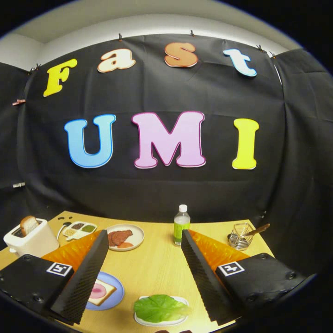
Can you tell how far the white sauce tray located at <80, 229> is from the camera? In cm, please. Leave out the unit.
58.7

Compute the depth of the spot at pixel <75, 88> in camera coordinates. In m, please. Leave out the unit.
0.675

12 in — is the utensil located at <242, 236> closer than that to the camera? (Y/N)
N

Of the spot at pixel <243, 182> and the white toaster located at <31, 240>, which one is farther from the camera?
spot at pixel <243, 182>

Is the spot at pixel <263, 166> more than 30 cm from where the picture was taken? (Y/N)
Y

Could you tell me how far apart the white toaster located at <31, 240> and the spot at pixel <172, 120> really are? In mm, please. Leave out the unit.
799

